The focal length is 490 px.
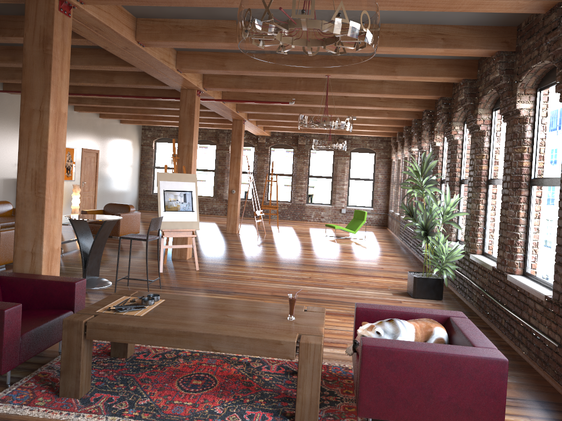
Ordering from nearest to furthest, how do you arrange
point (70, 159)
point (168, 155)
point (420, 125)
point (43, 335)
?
point (43, 335)
point (420, 125)
point (70, 159)
point (168, 155)

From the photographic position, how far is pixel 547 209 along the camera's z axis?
15.6 feet

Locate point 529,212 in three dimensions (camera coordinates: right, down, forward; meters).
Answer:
(2.64, 0.26, 5.17)

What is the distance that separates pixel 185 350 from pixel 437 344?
224 cm

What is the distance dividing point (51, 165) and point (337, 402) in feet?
10.5

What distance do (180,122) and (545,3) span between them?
6.27 m

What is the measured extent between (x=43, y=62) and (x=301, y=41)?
2696 mm

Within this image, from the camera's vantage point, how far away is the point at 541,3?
12.9ft

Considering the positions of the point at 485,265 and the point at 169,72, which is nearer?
the point at 485,265

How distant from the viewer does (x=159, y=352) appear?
4.19 m

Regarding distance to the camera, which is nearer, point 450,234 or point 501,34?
point 501,34

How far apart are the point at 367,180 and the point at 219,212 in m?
5.60

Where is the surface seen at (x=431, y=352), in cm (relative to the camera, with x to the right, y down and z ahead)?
(90, 99, 291)

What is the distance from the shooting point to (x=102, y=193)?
15604 mm

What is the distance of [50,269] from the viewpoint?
454 centimetres

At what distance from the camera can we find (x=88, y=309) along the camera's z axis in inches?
138

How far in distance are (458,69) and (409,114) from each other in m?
4.40

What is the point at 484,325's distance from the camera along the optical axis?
223 inches

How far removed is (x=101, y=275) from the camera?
7.15 m

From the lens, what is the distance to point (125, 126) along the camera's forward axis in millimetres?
17027

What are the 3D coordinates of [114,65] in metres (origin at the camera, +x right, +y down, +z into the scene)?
(-2.51, -1.86, 7.36)

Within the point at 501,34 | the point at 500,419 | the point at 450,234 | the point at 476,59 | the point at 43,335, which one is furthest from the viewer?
the point at 450,234

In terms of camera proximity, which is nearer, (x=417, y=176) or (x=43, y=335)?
(x=43, y=335)
